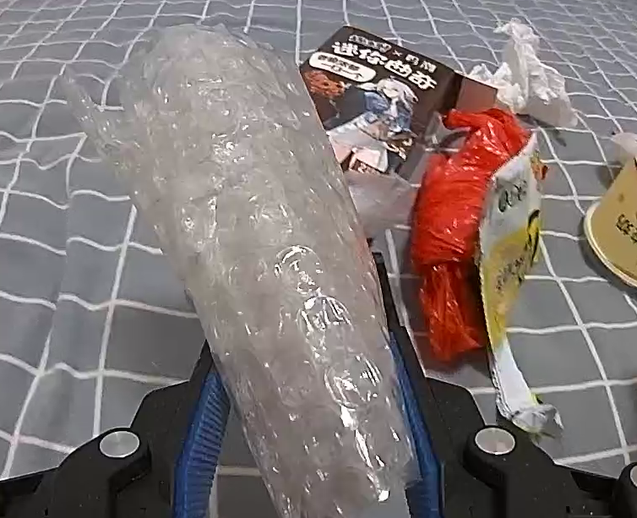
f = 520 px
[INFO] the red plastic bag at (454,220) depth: 24.0 centimetres
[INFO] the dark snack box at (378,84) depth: 31.2 centimetres
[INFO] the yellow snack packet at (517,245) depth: 24.3 centimetres
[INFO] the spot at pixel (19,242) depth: 25.3 centimetres
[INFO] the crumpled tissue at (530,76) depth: 36.8 centimetres
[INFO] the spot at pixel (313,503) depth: 8.6 centimetres
